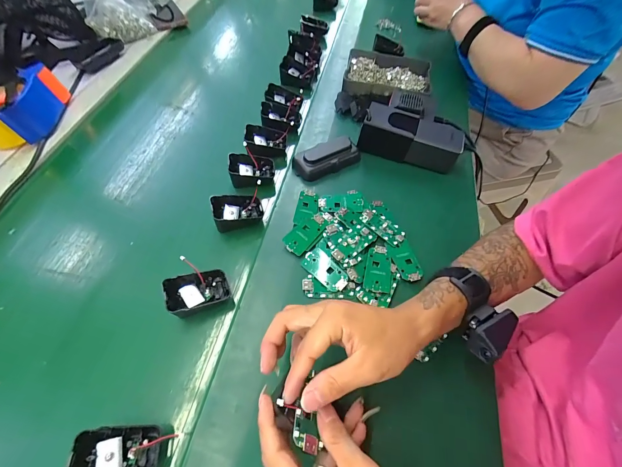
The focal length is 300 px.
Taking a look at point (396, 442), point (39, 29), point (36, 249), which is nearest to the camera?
point (396, 442)

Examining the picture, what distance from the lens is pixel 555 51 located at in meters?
0.51

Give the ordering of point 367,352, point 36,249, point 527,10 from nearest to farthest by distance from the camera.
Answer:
1. point 367,352
2. point 36,249
3. point 527,10

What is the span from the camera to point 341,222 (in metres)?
0.41

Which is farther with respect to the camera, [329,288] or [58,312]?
[58,312]

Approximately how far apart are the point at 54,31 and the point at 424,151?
857 mm

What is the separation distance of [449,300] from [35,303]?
60.6cm

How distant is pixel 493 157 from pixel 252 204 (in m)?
0.59

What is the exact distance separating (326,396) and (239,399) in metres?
0.12

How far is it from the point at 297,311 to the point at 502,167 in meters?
0.72

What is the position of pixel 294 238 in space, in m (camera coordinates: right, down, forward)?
(-0.021, 0.007, 0.397)

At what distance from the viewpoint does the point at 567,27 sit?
1.592 feet

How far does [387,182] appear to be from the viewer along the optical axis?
0.49 meters

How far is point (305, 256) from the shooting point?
1.285 ft

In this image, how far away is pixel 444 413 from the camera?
30.9 cm

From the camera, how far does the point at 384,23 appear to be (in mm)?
746

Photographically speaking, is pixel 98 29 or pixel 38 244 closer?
pixel 38 244

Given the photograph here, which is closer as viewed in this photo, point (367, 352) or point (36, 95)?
point (367, 352)

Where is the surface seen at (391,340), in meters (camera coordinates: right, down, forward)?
(0.066, 0.088, 0.246)

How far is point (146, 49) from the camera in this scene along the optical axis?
2.377ft

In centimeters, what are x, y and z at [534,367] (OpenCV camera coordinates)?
(27.6, 16.5, 37.0)

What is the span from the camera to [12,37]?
2.168 feet

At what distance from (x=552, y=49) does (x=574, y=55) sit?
0.03m
